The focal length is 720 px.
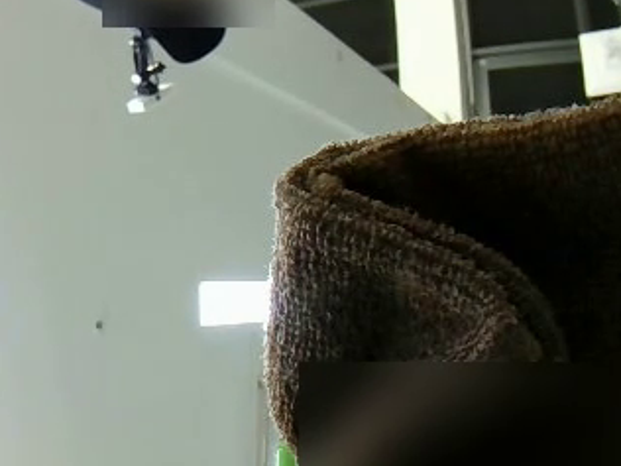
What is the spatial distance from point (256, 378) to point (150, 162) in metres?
1.074

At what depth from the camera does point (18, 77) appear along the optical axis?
6.157 ft

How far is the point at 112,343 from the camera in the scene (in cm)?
219.0

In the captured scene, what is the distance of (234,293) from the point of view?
282.9cm

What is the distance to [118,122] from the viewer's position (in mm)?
2259

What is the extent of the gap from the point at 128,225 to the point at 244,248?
27.93 inches

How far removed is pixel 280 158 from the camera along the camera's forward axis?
10.528ft

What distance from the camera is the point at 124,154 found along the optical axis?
228.1 centimetres

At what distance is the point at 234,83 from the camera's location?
2.906 meters

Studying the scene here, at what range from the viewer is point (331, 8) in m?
6.666

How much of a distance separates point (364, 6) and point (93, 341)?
16.988 ft

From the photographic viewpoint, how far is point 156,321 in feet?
7.825

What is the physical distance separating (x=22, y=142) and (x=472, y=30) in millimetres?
5356

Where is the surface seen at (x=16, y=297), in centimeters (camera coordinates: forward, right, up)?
(185.0, -80.4, -17.6)

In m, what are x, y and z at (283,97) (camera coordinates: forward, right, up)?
(3.276, -0.112, 0.626)

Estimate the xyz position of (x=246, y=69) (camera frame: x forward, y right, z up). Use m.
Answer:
(2.994, -0.259, 0.695)
